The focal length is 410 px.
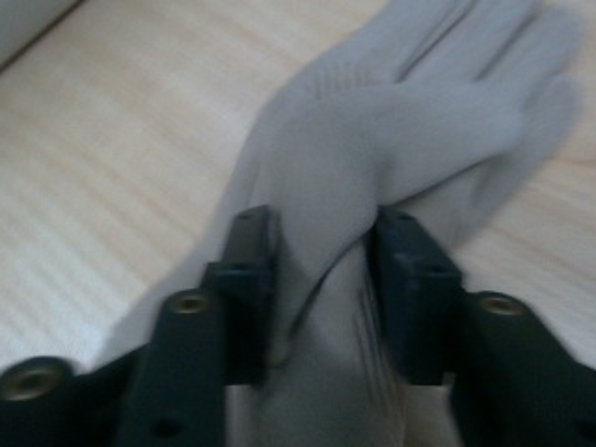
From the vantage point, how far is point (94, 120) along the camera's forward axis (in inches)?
5.82

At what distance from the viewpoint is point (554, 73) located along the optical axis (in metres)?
0.122

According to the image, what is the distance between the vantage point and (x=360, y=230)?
89 mm

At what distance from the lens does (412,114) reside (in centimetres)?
9.9

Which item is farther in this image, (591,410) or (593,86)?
(593,86)

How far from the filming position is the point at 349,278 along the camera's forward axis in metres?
0.087

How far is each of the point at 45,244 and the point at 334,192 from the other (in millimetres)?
100

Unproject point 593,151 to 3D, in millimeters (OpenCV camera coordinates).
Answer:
(93, -23, 131)

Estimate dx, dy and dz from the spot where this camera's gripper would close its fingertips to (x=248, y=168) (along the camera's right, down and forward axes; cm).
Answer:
(-1.9, -2.3, 1.1)

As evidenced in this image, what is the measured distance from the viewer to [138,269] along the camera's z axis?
0.124 meters

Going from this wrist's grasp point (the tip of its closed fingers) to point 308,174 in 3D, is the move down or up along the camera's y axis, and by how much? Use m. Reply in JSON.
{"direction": "up", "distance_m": 0.018}

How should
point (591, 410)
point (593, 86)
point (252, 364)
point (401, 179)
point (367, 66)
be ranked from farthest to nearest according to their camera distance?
point (593, 86) > point (367, 66) > point (401, 179) > point (252, 364) > point (591, 410)

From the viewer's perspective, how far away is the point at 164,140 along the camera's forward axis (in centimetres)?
14.2

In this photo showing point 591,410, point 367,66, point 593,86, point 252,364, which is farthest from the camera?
point 593,86

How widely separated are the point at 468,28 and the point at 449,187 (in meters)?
0.054

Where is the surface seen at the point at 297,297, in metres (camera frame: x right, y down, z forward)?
(0.000, 0.015, 0.085)

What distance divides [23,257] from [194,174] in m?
0.062

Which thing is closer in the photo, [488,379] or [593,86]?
[488,379]

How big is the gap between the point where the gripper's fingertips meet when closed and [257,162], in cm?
3.0

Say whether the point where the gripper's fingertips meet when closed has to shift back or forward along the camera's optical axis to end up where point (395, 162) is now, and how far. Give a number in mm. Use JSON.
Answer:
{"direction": "back", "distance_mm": 18}

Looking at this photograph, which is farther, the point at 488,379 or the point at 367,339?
the point at 367,339

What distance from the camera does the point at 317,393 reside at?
0.078m

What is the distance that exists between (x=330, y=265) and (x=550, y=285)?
0.228 ft

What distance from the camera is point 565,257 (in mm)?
118

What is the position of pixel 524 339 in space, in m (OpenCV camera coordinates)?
(0.034, 0.017, 0.062)

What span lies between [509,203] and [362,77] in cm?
5.7

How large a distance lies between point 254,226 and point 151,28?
123 millimetres
